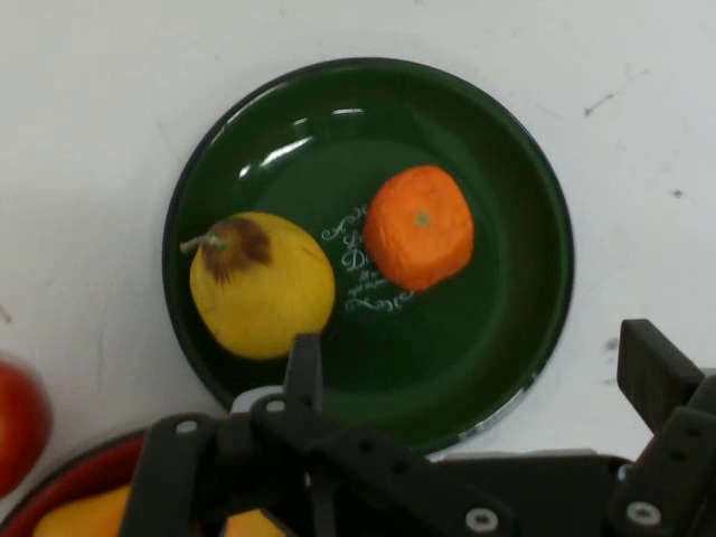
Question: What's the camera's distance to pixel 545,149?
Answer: Its depth is about 0.418 m.

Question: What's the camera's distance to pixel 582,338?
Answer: Its depth is about 0.390 m.

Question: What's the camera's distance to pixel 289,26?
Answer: Its depth is about 0.438 m.

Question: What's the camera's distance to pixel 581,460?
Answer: Its depth is about 0.114 m.

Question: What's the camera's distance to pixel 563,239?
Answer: Its depth is about 0.374 m.

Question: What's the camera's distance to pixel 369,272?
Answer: Its depth is about 0.397 m.

